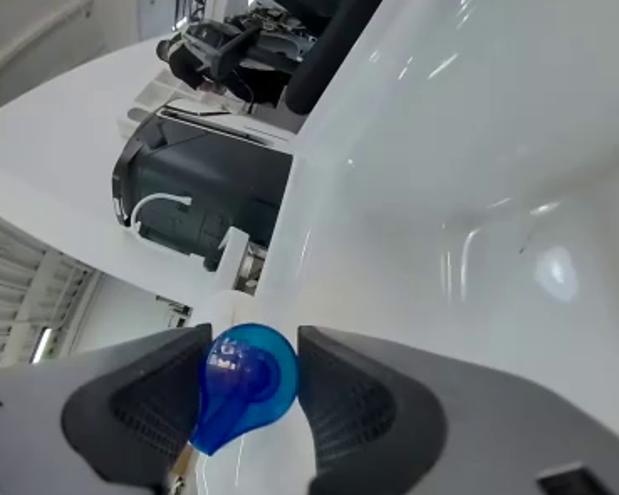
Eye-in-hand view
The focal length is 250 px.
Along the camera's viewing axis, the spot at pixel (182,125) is 0.96 m out.
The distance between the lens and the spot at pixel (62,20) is 2.45 m.
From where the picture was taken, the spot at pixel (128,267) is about 1.13 m away.
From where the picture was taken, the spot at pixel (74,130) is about 1.71 m away.
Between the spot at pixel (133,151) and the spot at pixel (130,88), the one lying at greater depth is the spot at pixel (130,88).
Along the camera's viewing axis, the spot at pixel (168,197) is 0.82 m out.
